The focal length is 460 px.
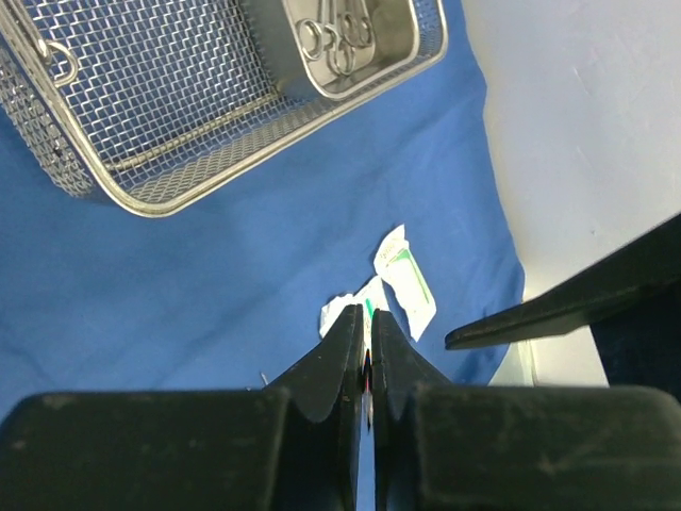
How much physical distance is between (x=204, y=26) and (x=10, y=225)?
0.167 metres

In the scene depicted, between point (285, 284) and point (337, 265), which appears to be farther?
point (337, 265)

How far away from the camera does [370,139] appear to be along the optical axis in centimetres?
43.9

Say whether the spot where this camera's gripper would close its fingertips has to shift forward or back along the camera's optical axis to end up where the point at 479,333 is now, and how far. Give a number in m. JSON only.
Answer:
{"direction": "forward", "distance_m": 0.026}

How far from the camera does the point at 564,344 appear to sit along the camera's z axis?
80.2 cm

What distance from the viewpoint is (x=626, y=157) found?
582 millimetres

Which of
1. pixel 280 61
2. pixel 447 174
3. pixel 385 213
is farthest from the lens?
pixel 447 174

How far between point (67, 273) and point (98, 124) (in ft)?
0.266

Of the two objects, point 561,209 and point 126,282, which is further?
point 561,209

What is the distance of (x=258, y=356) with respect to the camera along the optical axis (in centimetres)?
34.7

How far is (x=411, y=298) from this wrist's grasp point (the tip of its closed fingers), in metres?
0.354

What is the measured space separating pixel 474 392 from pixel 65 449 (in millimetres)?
29

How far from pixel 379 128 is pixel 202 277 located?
23.5 cm

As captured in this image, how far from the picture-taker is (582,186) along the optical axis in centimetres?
63.5

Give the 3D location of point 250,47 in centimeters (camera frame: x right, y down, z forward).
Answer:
(-6.3, -14.7, 33.0)

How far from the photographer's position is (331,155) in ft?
1.308

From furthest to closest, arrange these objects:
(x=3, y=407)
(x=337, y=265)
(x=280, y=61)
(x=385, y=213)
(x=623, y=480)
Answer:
(x=385, y=213), (x=337, y=265), (x=280, y=61), (x=3, y=407), (x=623, y=480)

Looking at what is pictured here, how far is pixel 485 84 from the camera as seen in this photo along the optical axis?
62.2 centimetres

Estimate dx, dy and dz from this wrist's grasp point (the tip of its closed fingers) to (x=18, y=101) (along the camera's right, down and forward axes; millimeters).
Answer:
(-141, -83, 50)

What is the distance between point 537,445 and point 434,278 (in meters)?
0.527

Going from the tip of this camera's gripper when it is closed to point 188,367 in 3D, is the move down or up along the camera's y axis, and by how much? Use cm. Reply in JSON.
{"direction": "down", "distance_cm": 5.4}

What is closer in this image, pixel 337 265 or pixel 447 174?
pixel 337 265

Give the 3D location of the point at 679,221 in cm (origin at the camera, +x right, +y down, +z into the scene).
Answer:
(11.4, -1.1, 14.6)

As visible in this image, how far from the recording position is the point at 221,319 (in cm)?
32.1

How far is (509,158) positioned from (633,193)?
176 millimetres

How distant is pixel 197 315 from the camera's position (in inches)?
12.06

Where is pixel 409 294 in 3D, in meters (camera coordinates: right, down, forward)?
(0.074, 0.042, 0.490)
